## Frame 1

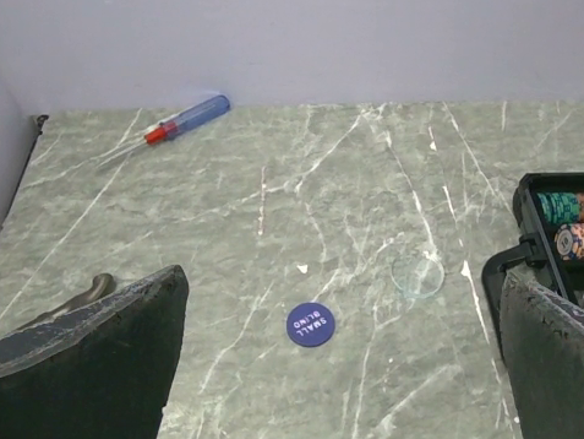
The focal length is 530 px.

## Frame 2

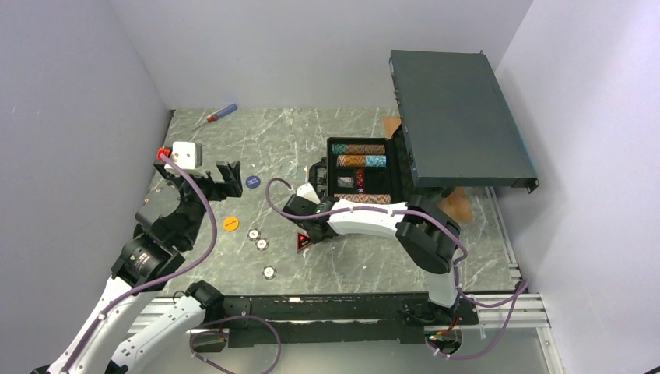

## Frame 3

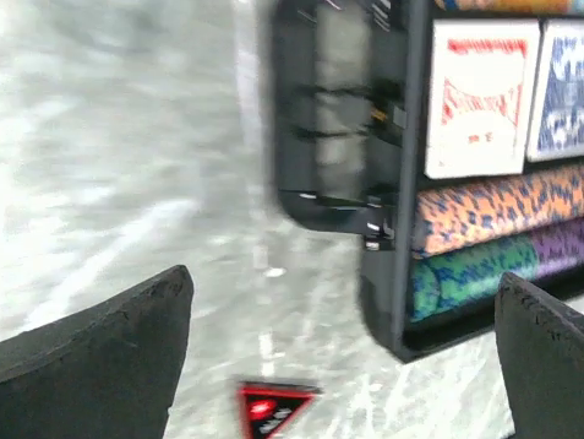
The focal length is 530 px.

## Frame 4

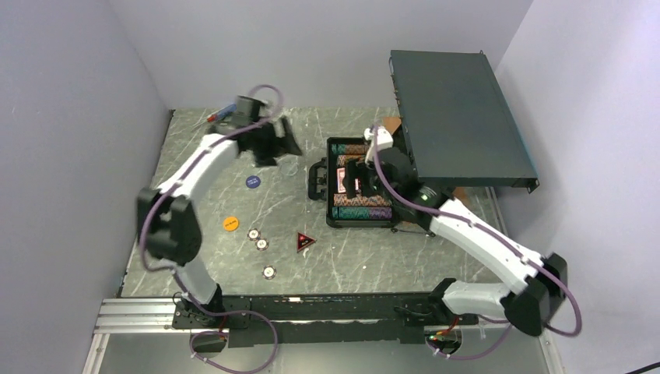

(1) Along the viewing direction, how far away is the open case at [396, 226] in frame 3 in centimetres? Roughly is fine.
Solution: The camera is 30cm from the open case at [396, 226] in frame 3.
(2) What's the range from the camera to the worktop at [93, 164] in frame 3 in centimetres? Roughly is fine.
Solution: 27cm.
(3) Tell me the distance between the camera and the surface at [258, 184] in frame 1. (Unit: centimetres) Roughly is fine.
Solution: 65cm.
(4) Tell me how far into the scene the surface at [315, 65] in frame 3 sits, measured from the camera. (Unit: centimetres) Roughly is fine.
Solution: I'd estimate 27cm.
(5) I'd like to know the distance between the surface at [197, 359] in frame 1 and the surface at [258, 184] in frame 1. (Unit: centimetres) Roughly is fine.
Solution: 23cm
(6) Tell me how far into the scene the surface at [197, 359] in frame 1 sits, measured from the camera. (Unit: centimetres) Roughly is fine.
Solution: That's 52cm.
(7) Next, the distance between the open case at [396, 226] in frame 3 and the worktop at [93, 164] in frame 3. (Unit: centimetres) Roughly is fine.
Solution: About 16cm, straight-line.
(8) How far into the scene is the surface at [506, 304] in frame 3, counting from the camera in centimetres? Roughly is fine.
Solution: Close to 13cm.
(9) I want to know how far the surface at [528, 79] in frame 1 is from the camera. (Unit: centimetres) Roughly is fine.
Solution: 71cm, roughly.
